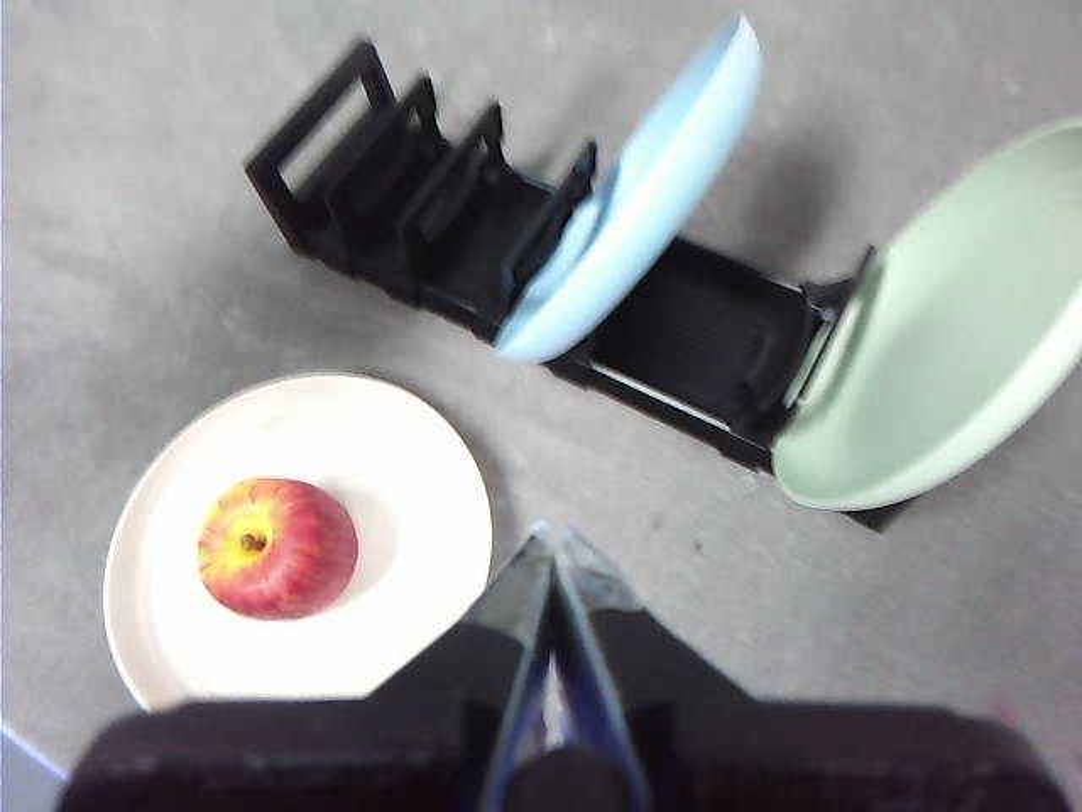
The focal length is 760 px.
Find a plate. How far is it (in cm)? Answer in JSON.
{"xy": [350, 435], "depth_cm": 44.4}
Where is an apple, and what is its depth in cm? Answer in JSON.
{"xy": [279, 537], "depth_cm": 35.2}
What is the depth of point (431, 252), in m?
0.47
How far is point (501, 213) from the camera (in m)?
0.49
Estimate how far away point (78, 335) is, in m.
0.49
